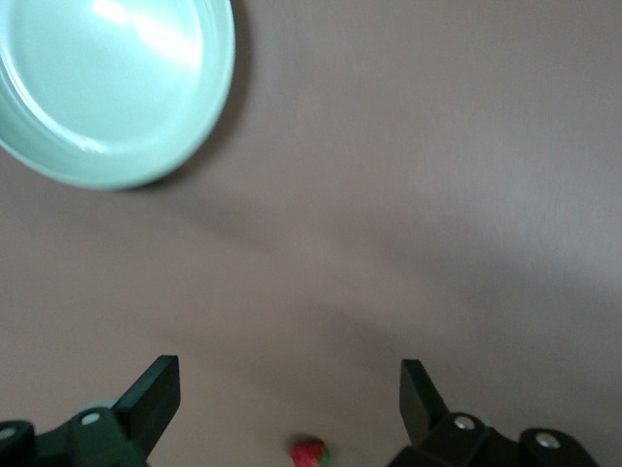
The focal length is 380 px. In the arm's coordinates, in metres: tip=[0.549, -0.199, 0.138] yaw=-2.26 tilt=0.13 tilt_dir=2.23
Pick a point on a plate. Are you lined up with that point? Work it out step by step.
Plate: at (108, 88)
Spot straight below the gripper: (306, 276)
Error right in the image ≈ -0.140 m
Error up in the image ≈ 0.146 m
Image right, in the arm's axes = (cos(yaw), sin(yaw)) = (cos(-2.26), sin(-2.26)) = (-0.636, -0.772)
Image up, in the arm's axes = (-sin(yaw), cos(yaw)) = (0.772, -0.636)
Move = error right × image right + error up × image up = -0.140 × (-0.636, -0.772) + 0.146 × (0.772, -0.636) = (0.202, 0.015) m
New position = tip + move = (0.549, -0.199) + (0.202, 0.015) = (0.751, -0.184) m
Length of the move = √(0.202² + 0.015²) = 0.203 m
Lined up (within 0.02 m)? 0.203 ≥ 0.02, so no
